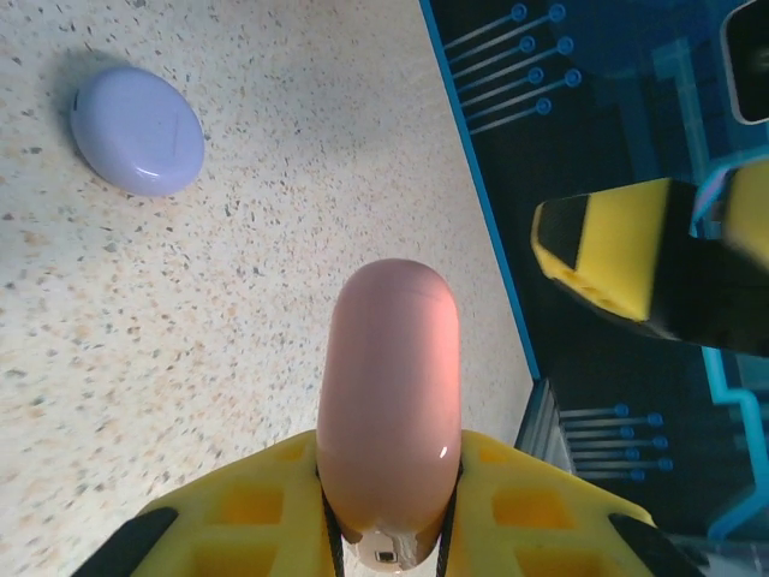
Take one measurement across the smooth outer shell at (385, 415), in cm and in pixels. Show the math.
Real size ≈ 2.0 cm
Opposite edges: (319, 415), (459, 415)
Size in pixels = 459 − 319 = 140 px
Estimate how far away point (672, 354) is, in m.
0.598
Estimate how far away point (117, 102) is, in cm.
16.7
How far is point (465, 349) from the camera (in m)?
0.443
